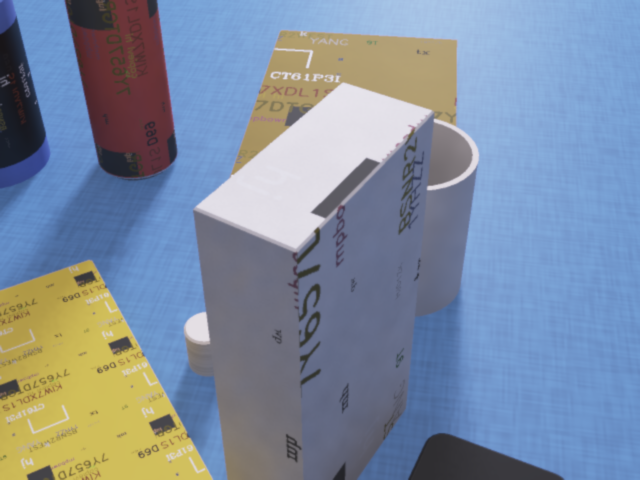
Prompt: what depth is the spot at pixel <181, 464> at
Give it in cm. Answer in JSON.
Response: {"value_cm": 38.3}

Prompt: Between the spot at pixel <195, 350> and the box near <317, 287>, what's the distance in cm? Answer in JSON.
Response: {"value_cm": 16.8}

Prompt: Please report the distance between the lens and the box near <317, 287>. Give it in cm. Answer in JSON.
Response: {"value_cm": 27.6}

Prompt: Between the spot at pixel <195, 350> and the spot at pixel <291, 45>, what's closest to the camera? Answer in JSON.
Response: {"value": "spot at pixel <195, 350>"}

